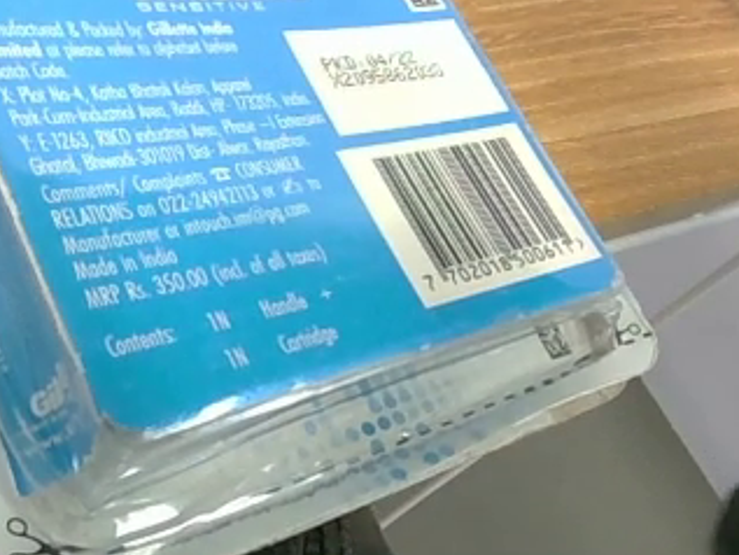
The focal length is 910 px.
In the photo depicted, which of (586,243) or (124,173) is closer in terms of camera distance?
(124,173)

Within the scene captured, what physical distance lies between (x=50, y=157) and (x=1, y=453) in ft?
0.104

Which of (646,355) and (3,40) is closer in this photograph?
(3,40)

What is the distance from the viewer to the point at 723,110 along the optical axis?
21.6 centimetres

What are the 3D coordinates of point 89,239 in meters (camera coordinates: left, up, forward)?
(0.029, 0.004, 0.093)

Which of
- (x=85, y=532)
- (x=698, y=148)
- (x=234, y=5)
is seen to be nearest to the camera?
(x=85, y=532)

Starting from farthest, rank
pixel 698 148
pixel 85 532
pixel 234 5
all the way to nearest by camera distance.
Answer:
pixel 698 148 > pixel 234 5 > pixel 85 532

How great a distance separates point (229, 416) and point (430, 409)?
1.24 inches

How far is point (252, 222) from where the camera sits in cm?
10.4

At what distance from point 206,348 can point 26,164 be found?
27mm

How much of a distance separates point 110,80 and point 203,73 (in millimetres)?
12

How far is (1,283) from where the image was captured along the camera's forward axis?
0.093 meters

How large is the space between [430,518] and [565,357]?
508mm

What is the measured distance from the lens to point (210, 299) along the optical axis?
9.6 cm

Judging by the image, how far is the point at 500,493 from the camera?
0.652m

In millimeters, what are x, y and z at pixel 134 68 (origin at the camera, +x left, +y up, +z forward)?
(28, 24, 108)

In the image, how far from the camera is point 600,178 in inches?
7.21

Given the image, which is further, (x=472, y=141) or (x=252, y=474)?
(x=472, y=141)

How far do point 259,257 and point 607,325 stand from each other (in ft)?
0.195

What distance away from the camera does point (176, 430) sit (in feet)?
0.285

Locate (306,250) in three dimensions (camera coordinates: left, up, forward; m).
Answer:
(0.007, 0.003, 0.106)

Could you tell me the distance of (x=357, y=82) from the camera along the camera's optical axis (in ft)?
0.412

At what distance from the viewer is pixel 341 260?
0.353ft
